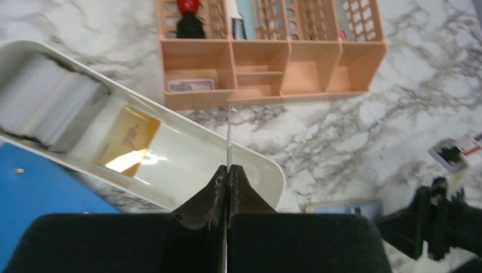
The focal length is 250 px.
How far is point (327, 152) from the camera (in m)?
0.42
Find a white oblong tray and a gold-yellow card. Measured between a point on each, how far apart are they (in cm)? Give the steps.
White oblong tray: pixel (186, 154), depth ≈ 35.0 cm
Gold-yellow card: pixel (124, 146), depth ≈ 32.6 cm
Difference across the image ≈ 7.9 cm
Depth difference = 35.0 - 32.6 = 2.4 cm
Total distance = sqrt(difference across the image^2 + depth difference^2) = sqrt(7.9^2 + 2.4^2) = 8.3 cm
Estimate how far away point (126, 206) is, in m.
0.32
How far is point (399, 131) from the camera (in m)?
0.47
